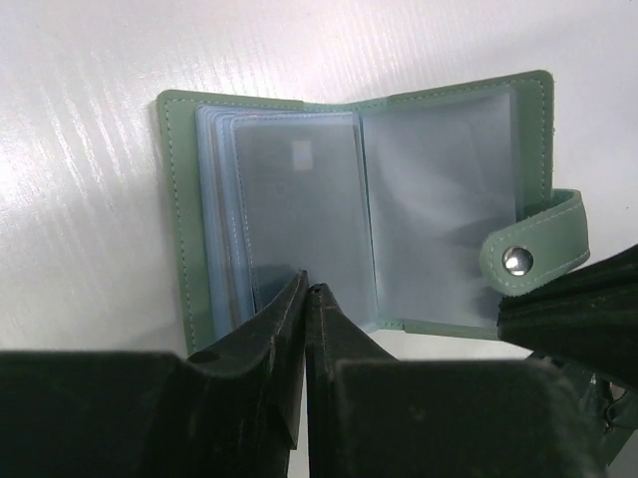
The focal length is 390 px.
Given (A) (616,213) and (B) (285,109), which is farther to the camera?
(A) (616,213)

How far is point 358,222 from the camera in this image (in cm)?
16.7

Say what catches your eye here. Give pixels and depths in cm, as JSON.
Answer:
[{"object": "silvery-grey credit card", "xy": [299, 209], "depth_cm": 15.4}]

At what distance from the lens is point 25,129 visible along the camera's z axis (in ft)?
0.382

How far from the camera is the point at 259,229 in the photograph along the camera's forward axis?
148 millimetres

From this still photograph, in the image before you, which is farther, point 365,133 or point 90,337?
point 365,133

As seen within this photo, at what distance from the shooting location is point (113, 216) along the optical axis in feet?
0.426

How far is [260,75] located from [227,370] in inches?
4.90

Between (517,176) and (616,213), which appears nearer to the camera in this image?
(517,176)

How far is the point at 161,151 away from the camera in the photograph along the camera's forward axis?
0.137 meters

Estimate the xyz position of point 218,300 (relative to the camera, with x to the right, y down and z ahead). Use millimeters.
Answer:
(-38, 21, 145)

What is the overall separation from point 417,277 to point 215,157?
0.096m

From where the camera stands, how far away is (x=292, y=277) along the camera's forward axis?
156 millimetres

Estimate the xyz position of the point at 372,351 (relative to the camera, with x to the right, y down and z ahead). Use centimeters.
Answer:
(1.1, 2.3, 8.2)

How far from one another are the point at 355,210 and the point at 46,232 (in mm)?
110

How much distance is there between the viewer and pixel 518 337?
135 millimetres

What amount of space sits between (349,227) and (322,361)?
3.71 inches

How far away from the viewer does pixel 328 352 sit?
82mm
